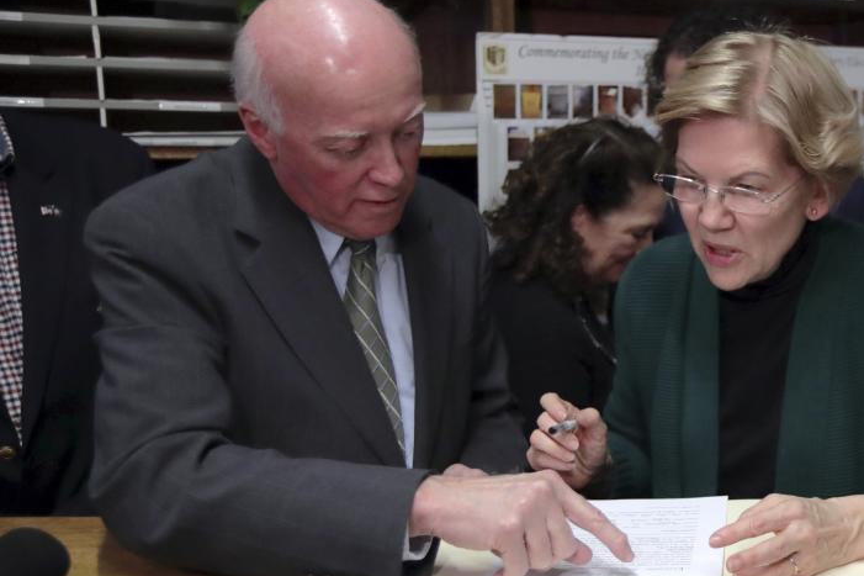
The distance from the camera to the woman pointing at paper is 5 ft.
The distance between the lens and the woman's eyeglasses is 5 ft.
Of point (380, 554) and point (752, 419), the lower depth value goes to point (380, 554).
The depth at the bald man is 5 ft.
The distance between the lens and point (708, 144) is 5 ft.
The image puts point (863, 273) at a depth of 5 ft.
